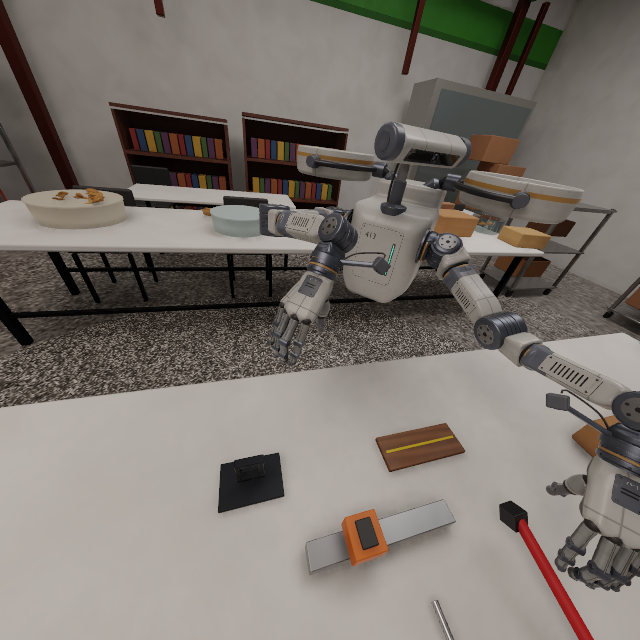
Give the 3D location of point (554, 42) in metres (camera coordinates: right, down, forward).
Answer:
(3.993, -4.725, 4.159)

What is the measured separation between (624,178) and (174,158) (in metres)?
6.33

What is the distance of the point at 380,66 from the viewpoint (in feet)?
12.42

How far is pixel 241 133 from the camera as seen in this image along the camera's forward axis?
3851 mm

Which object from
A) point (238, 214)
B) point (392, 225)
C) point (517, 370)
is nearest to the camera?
point (392, 225)

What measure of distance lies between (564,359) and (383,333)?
1.77 metres

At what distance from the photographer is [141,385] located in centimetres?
151.5

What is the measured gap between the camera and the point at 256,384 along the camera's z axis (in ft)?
2.40

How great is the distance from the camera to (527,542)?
436mm

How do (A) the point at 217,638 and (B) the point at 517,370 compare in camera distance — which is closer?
(A) the point at 217,638

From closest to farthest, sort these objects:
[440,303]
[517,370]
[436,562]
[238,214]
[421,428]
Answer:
[436,562] → [421,428] → [517,370] → [238,214] → [440,303]

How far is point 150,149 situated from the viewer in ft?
10.37

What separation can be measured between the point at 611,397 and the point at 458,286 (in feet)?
1.15

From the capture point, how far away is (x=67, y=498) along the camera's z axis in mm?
471

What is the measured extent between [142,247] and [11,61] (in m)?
3.72

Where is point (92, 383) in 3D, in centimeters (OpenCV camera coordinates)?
(-138.6, 38.7, 148.8)

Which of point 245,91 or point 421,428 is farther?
point 245,91

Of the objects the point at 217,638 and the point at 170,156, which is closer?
the point at 217,638

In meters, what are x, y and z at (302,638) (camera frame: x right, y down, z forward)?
(-0.027, 0.484, 0.371)

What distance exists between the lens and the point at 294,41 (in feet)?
11.16

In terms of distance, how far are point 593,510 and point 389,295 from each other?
622 millimetres

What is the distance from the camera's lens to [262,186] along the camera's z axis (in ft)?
12.18

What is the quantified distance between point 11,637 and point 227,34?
16.889ft
